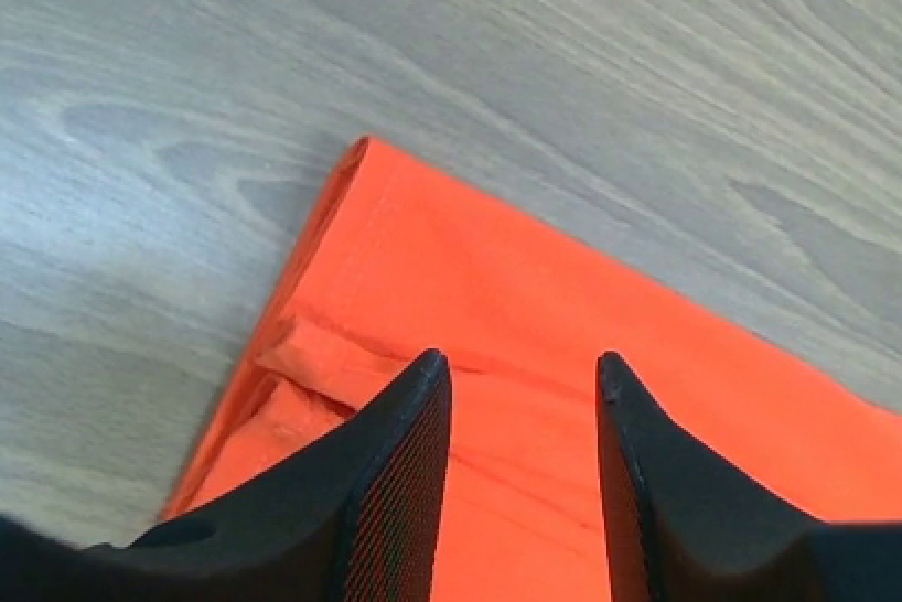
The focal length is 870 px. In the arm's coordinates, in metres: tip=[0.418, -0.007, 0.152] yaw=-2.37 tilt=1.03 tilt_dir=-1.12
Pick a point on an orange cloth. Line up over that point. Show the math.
Orange cloth: at (409, 261)
Going straight down, the gripper lands at: (348, 352)
Offset right in the image ≈ 0.023 m
Offset up in the image ≈ 0.028 m
Image right, in the arm's axes = (cos(yaw), sin(yaw)) = (cos(-2.37), sin(-2.37)) = (-0.717, -0.697)
Image up, in the arm's axes = (-sin(yaw), cos(yaw)) = (0.697, -0.717)
Move = offset right × image right + offset up × image up = 0.023 × (-0.717, -0.697) + 0.028 × (0.697, -0.717) = (0.003, -0.036) m
New position = tip + move = (0.418, -0.007) + (0.003, -0.036) = (0.421, -0.043) m
Length of the move = √(0.003² + (-0.036)²) = 0.036 m
Lined up to begin with (within 0.02 m)? 0.036 ≥ 0.02, so no
